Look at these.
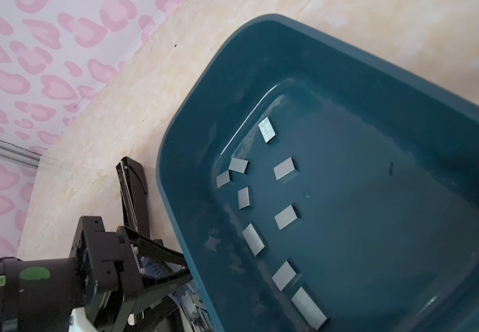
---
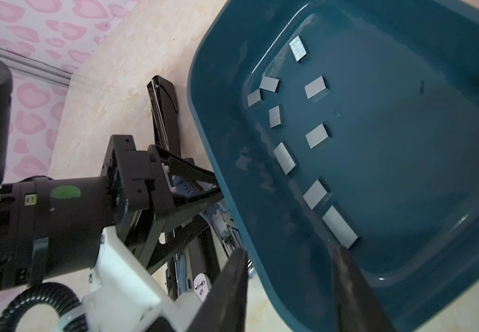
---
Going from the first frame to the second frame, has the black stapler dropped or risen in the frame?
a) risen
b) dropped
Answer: a
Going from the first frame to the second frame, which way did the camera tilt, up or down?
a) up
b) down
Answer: b
